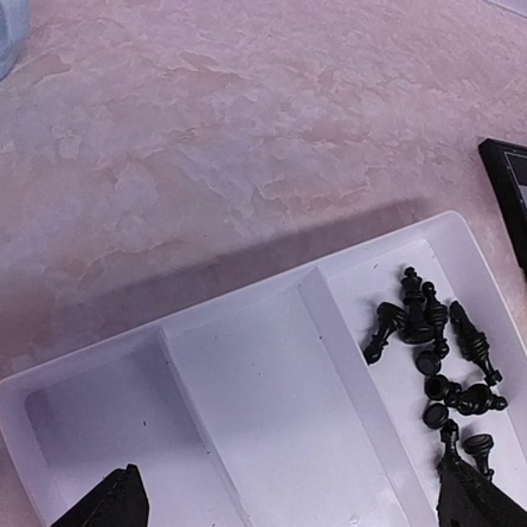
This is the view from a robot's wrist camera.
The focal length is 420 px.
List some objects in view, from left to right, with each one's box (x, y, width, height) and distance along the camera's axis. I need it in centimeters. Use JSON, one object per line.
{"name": "black chess piece", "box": [362, 302, 44, 63], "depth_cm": 22.8}
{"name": "black chess piece", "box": [399, 268, 34, 77], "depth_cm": 22.9}
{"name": "black chess piece", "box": [416, 349, 26, 28], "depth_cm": 22.8}
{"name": "black chess piece", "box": [422, 282, 28, 77], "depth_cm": 23.5}
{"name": "black chess piece", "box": [422, 403, 27, 27], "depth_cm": 22.1}
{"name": "black chess piece", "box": [424, 374, 38, 33], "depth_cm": 23.0}
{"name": "black chess piece", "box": [441, 419, 21, 42], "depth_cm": 21.8}
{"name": "black chess piece", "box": [449, 301, 53, 85], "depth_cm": 24.0}
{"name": "black chess piece", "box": [456, 384, 52, 32], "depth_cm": 22.8}
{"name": "black chess piece", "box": [462, 433, 32, 48], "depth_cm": 21.8}

